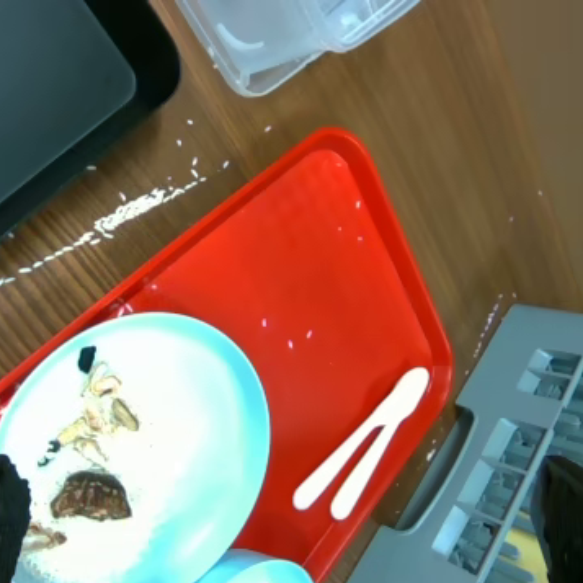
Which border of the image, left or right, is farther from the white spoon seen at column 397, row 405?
left
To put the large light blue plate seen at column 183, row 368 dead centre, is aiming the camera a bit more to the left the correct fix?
yes
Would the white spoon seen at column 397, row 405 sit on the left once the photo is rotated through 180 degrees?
yes
